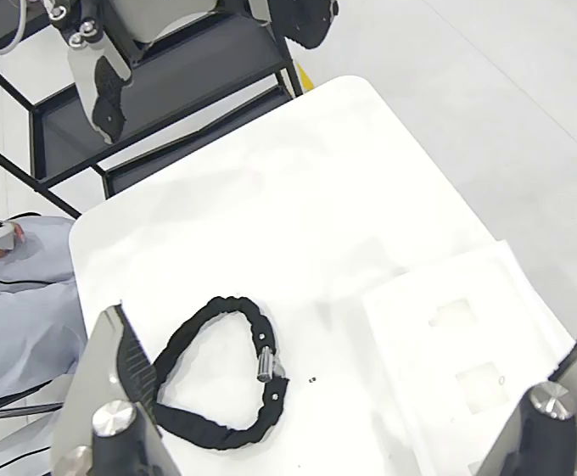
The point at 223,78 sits one hundred thirteen centimetres from the camera.
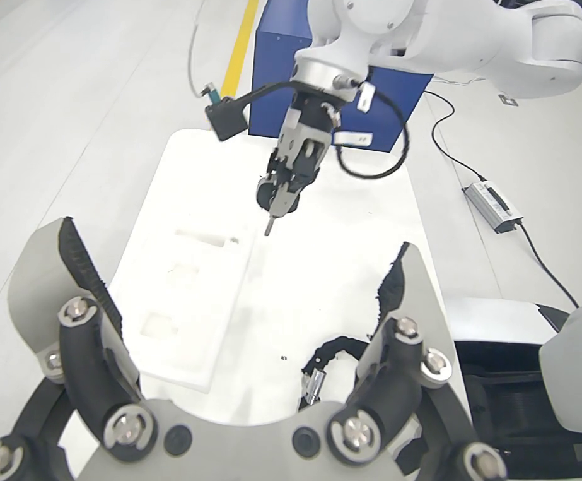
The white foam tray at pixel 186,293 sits forty-seven centimetres from the camera.
